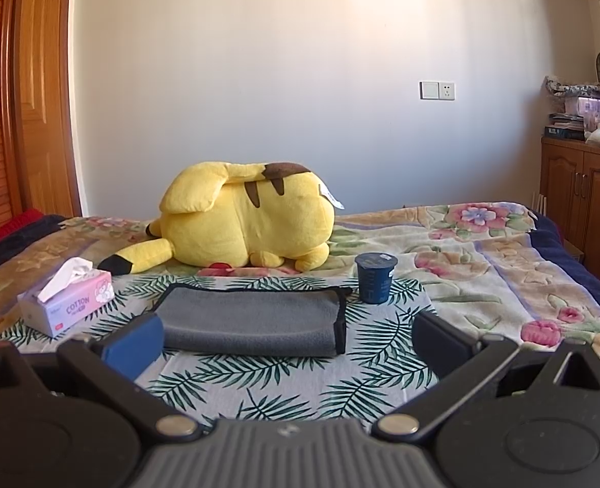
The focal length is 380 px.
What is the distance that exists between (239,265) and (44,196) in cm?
142.5

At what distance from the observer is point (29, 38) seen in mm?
1296

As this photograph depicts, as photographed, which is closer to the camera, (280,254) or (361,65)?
(280,254)

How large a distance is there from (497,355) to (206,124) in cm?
184.0

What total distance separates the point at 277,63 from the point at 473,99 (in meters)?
0.954

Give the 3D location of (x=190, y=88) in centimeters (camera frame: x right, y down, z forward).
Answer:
(-53.5, -76.0, 168.5)

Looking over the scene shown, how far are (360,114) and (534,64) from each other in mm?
973

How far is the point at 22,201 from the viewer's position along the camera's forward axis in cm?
89.1

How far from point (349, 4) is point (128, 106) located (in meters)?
1.223

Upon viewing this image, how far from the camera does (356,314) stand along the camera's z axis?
0.556 metres

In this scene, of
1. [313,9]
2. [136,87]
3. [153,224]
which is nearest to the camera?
[153,224]

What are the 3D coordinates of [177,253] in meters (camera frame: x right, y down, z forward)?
(-0.259, 0.021, 0.771)

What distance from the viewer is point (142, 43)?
1620 mm

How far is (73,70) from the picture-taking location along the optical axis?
66.13 inches

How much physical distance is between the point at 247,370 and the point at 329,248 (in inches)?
18.74

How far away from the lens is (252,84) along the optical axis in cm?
166.0

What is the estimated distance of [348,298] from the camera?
1.987ft

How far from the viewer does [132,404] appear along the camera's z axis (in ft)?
0.200

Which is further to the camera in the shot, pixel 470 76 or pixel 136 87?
pixel 136 87

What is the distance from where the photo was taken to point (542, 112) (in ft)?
5.068

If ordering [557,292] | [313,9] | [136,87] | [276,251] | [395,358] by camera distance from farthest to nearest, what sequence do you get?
[136,87]
[313,9]
[276,251]
[557,292]
[395,358]

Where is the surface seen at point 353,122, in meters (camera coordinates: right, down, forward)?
(0.248, -0.559, 1.680)

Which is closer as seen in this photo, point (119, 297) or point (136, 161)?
point (119, 297)
